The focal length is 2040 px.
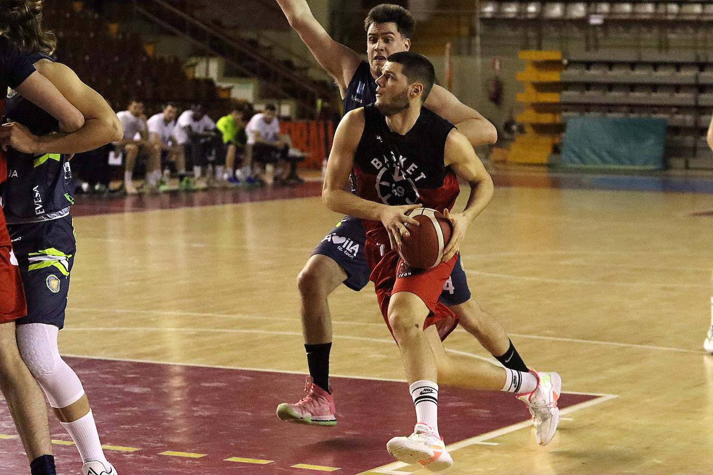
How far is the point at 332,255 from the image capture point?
917 centimetres

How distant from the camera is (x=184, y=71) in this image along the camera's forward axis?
47.8 m

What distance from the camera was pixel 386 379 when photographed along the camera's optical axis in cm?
1056

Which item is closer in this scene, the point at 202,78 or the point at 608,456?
the point at 608,456

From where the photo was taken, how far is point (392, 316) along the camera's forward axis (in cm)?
759

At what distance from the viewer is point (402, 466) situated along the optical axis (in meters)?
7.80

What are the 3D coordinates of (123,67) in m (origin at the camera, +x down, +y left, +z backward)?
(-3.67, 5.03, -44.14)

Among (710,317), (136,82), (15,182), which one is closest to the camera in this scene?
(15,182)

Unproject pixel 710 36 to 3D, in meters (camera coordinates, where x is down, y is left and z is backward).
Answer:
(-5.07, -8.91, -51.44)

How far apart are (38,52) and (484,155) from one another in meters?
47.9

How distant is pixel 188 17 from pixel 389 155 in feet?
142

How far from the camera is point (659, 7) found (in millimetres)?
52391

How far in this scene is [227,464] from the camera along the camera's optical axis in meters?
7.76

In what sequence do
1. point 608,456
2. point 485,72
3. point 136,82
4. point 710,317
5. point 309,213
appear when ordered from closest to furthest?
point 608,456, point 710,317, point 309,213, point 136,82, point 485,72

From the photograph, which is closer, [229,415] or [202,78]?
[229,415]

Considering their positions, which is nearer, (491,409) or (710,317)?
(491,409)

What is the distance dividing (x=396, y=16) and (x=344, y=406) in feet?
6.32

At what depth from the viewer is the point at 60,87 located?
21.7 feet

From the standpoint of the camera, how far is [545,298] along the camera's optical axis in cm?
1549

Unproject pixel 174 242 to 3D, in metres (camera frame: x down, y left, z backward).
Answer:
(0.05, 1.94, -21.85)

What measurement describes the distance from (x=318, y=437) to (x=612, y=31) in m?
45.5

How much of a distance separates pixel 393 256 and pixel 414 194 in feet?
1.00

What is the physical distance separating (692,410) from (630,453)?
1367 millimetres
